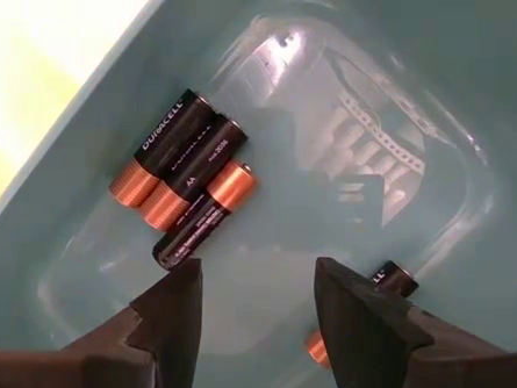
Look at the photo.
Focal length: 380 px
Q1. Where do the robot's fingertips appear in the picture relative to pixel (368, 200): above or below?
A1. Below.

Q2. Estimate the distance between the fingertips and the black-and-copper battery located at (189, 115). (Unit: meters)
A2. About 0.06 m.

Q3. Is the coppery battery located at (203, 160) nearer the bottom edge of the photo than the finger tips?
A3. No.

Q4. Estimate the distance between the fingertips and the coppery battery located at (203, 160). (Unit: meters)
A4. About 0.05 m.

